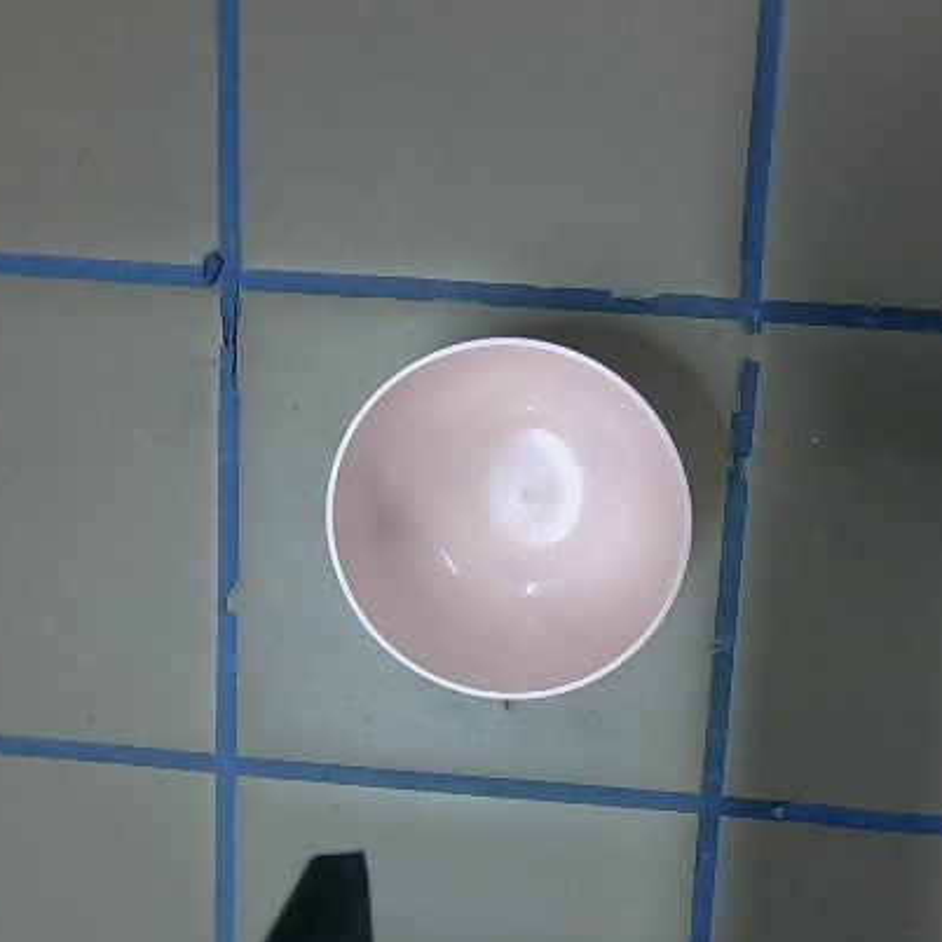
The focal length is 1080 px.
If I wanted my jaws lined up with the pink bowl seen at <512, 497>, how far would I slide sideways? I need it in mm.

58 mm to the left.

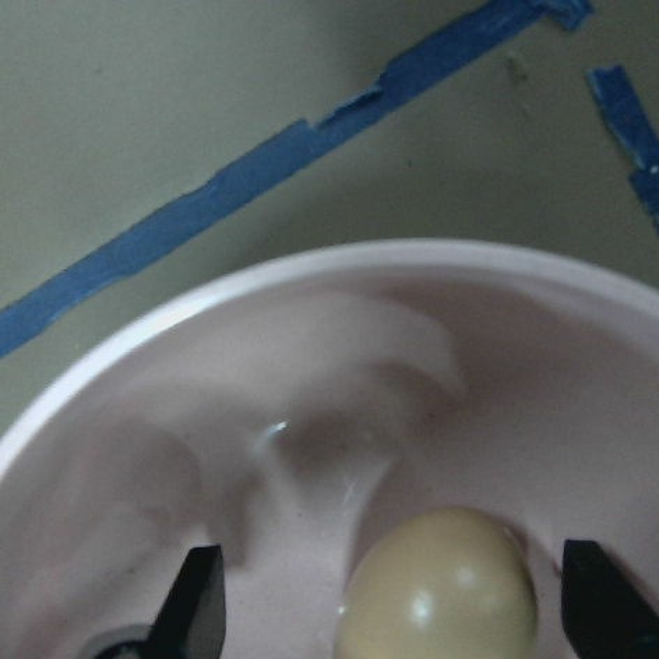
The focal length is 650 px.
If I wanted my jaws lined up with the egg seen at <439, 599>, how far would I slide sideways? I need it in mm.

10 mm to the right.

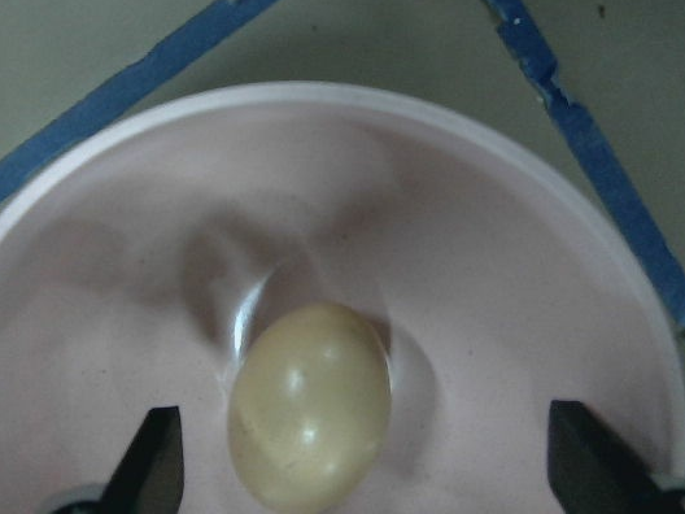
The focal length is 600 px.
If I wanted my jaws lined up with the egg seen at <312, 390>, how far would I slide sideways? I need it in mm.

13 mm to the left.

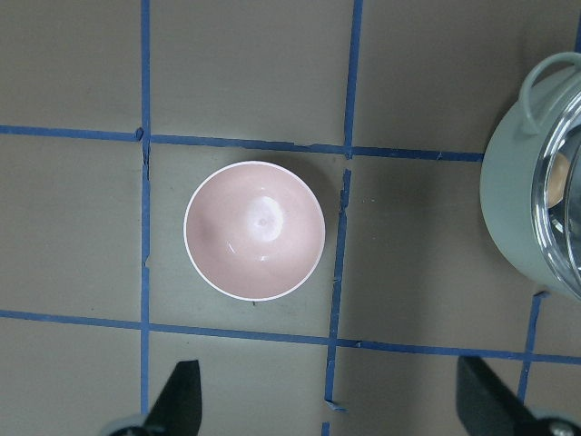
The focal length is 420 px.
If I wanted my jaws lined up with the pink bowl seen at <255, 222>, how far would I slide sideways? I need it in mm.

58 mm to the left.

